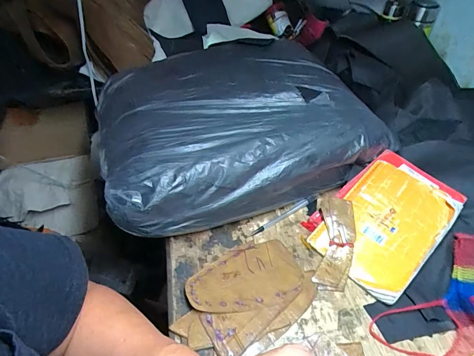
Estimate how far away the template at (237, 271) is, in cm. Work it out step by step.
Opposite edges: (187, 299), (301, 268)
Physical size ≈ 17.2 cm
Size in pixels = sqrt((301 - 187)^2 + (299 - 268)^2) = 118 px
Focal length ≈ 320 px
Distance = focal length * physical size / size in pixels = 320 * 17.2 / 118 = 46.6 cm
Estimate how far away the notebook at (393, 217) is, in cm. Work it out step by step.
Opposite edges: (428, 174), (351, 278)
Physical size ≈ 20.6 cm
Size in pixels = sqrt((428 - 351)^2 + (278 - 174)^2) = 129 px
Distance = focal length * physical size / size in pixels = 320 * 20.6 / 129 = 51.1 cm
